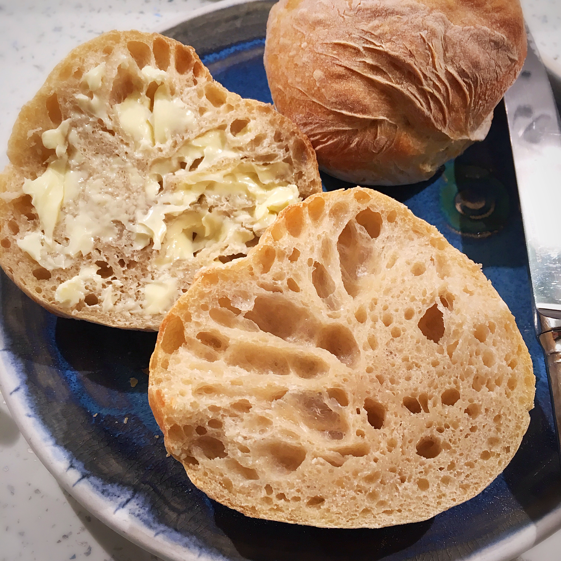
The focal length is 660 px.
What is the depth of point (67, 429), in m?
0.19
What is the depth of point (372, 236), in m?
0.18
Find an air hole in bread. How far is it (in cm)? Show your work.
Location: (258, 359)
Edge pixels: (228, 353), (289, 366)
Size in pixels = sqrt((289 - 228)^2 + (366 - 353)^2) = 62 px
Actual size ≈ 1.6 cm
Distance from the camera = focal length * actual size / size in pixels = 660 * 1.6 / 62 = 17.0 cm
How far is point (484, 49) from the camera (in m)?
0.19
